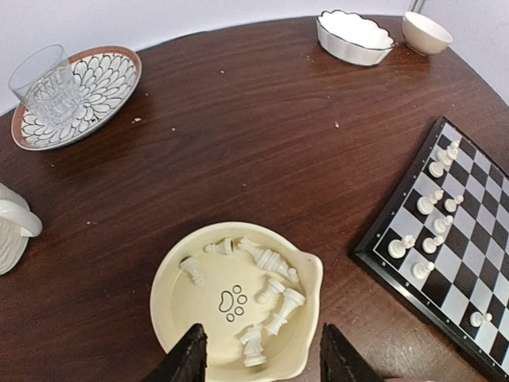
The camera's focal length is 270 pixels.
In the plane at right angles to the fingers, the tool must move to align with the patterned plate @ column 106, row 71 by 9.5 in left and 5.0 in up.
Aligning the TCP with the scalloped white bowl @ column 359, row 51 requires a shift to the right.
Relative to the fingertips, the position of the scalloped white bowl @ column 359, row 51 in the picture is higher.
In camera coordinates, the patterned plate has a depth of 13.0 in.
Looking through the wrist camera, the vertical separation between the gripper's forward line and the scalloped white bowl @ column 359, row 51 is 5.9 in up.
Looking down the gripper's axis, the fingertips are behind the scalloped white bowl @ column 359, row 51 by 14.0 in.
